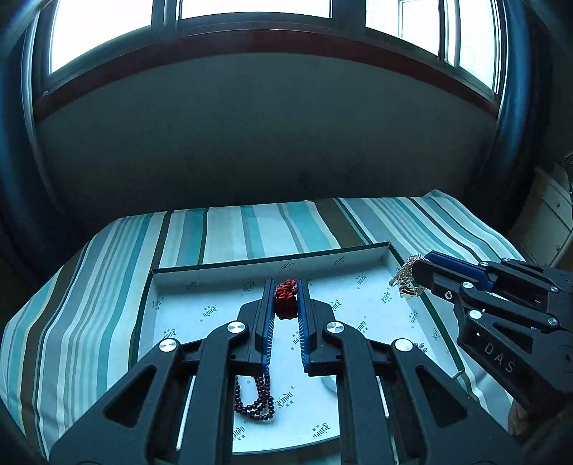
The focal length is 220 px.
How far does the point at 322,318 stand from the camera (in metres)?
0.085

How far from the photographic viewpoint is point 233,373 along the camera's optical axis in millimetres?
62

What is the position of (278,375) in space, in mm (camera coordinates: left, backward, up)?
(9, -187, -142)

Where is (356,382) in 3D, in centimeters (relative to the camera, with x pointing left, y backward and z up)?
(-1.9, -4.9, -4.1)

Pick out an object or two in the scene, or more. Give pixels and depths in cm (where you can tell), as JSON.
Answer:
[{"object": "red knotted cord ornament", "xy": [285, 304]}, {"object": "white tray", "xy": [273, 262], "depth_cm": 26.9}, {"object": "white cabinet", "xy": [543, 218]}, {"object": "chain", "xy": [404, 277]}]

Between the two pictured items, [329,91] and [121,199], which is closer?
[329,91]

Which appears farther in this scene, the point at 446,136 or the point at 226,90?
the point at 446,136

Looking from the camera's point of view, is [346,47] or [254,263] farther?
[346,47]

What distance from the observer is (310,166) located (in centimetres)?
66.0

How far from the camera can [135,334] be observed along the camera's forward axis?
17.2cm

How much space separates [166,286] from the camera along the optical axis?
0.829ft

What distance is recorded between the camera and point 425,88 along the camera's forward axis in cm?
52.9

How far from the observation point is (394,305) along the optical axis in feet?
0.824

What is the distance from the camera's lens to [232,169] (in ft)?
2.010

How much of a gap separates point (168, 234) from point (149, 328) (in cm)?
20.8

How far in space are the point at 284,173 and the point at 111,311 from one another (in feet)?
1.887

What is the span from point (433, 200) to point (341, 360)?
0.608 meters

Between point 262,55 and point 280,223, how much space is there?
0.431m
